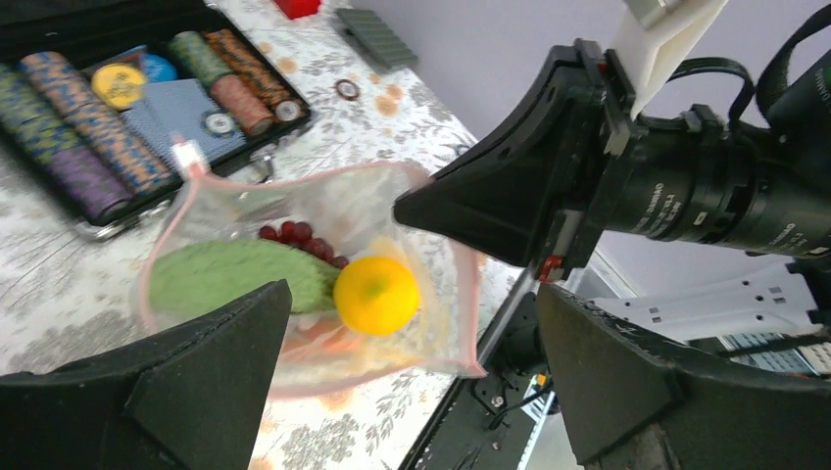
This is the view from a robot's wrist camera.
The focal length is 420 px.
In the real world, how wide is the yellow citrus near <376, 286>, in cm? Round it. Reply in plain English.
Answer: The width across the yellow citrus near <376, 286> works out to 7 centimeters.
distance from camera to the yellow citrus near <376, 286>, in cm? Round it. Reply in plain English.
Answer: The yellow citrus near <376, 286> appears at a camera distance of 31 centimeters.
